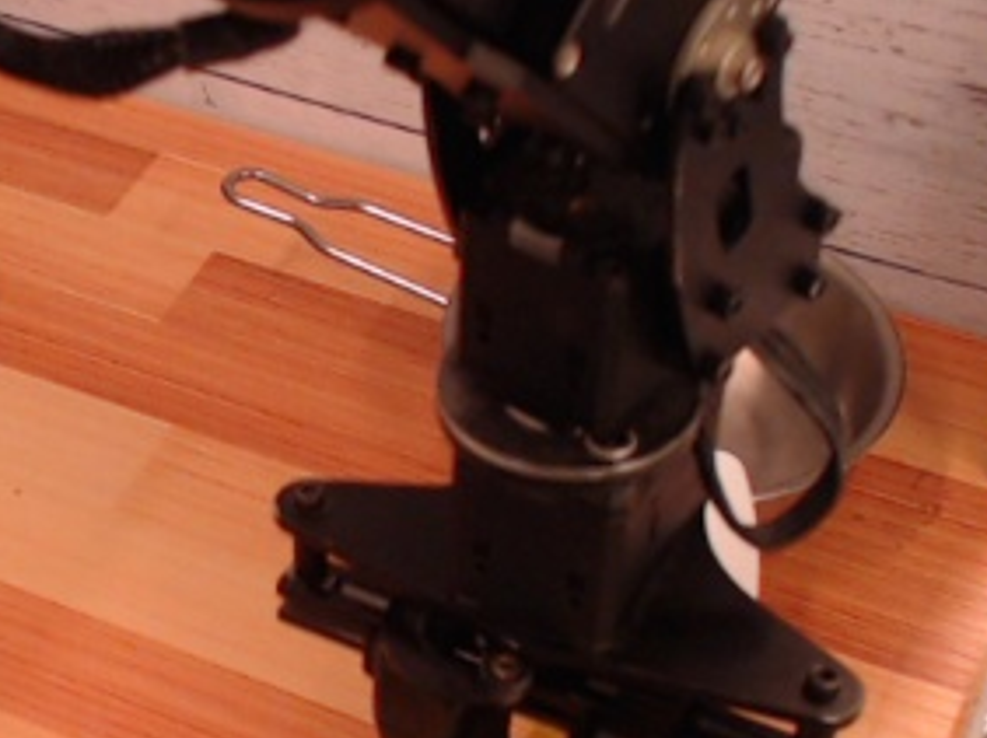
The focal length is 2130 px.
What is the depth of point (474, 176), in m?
0.314
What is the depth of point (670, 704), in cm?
34.8
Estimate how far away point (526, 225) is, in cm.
29.6
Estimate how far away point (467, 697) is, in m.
0.379
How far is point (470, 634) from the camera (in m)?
0.371
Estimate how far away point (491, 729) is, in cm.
40.0
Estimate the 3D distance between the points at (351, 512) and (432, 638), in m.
0.026
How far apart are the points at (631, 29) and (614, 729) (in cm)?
13.6
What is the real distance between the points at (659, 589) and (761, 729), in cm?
2.9
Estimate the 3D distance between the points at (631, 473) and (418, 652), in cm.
6.6
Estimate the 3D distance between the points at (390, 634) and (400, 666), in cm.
0.6
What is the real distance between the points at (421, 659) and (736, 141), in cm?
11.9
